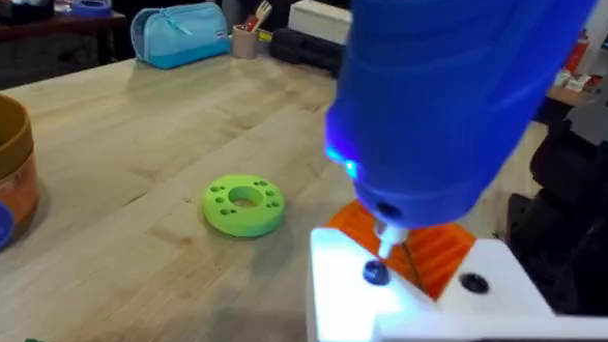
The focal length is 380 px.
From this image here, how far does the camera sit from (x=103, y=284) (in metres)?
0.315

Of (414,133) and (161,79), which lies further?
(161,79)

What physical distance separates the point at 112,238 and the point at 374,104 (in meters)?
0.337

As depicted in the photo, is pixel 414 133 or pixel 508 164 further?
pixel 508 164

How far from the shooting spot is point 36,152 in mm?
442

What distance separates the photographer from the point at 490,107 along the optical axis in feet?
0.319

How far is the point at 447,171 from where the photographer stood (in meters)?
0.111

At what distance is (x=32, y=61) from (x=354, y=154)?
2647mm

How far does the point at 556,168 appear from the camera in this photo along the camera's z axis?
0.395 meters

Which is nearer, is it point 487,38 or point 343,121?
point 487,38

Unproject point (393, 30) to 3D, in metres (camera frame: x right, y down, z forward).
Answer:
(0.021, -0.033, 0.091)

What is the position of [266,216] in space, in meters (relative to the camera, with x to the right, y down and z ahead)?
(-0.040, 0.048, 0.397)

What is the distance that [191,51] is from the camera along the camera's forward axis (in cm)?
76.0

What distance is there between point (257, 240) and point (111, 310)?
14.8 centimetres

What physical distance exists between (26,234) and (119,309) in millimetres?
128

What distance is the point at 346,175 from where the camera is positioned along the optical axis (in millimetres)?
529

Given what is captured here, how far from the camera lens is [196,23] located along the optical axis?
0.768m
